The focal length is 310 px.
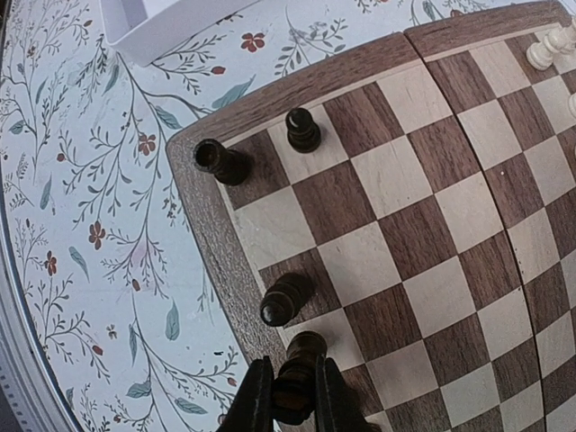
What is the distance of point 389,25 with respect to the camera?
6.40 inches

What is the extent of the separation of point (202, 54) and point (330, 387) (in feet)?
0.655

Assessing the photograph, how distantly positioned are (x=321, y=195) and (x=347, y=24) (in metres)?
0.117

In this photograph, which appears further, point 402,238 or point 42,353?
point 42,353

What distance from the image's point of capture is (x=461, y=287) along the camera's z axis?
12.6 centimetres

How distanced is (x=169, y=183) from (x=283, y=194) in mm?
80

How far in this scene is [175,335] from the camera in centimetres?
17.3

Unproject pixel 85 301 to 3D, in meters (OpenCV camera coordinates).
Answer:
(-0.151, 0.065, 0.186)

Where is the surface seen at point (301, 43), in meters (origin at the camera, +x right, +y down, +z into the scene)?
(0.008, -0.106, 0.171)

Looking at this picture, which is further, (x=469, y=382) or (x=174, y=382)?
(x=174, y=382)

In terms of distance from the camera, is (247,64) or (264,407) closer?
(264,407)

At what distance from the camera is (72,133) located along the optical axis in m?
0.196

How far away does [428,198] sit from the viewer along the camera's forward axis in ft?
0.428

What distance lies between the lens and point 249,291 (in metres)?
0.142

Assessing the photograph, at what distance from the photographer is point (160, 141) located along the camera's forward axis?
0.181 metres

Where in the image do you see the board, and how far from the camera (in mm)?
[405, 180], 133 mm

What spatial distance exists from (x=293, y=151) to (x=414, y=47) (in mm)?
86

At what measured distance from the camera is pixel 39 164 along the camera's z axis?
0.202 meters
